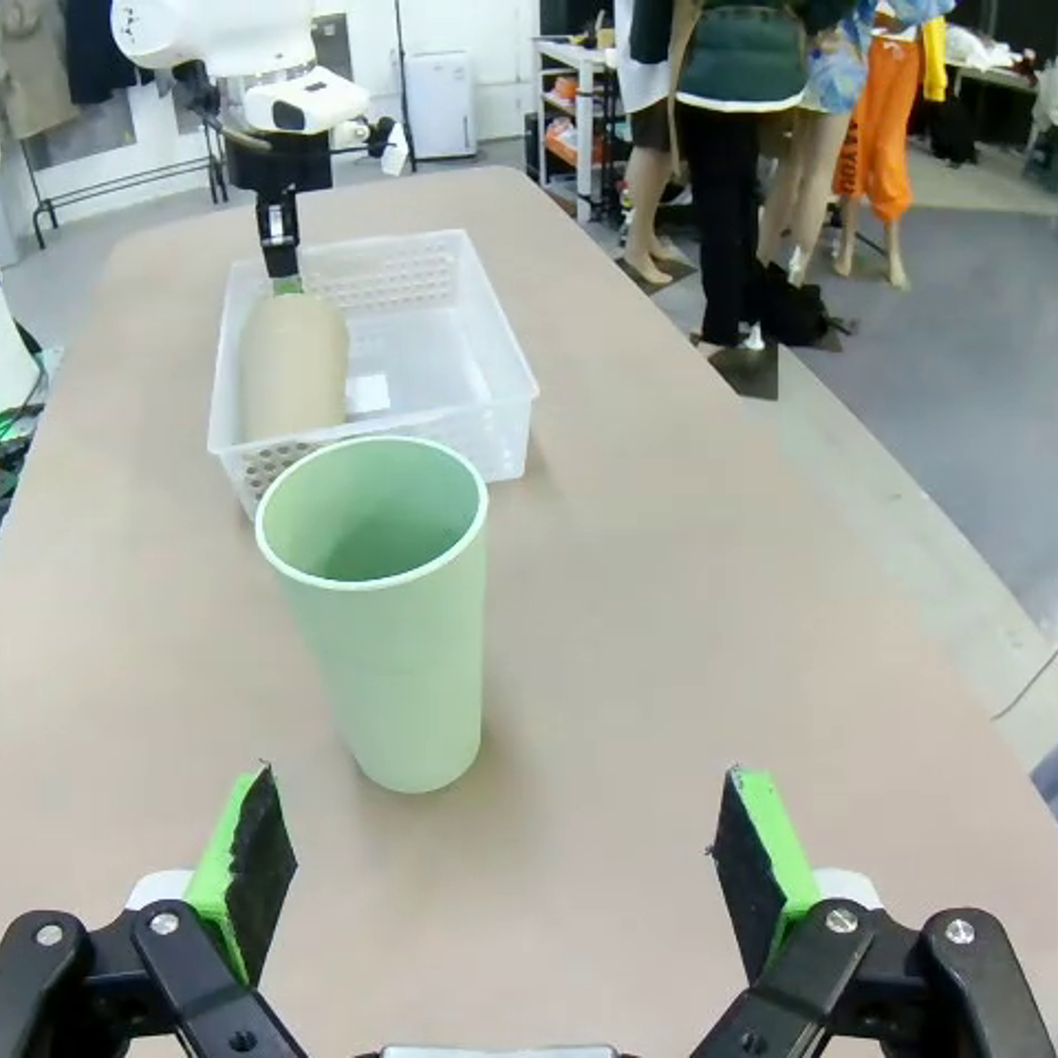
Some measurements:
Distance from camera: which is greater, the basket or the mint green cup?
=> The more distant is the basket.
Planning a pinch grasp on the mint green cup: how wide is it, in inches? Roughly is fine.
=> Something like 3 inches.
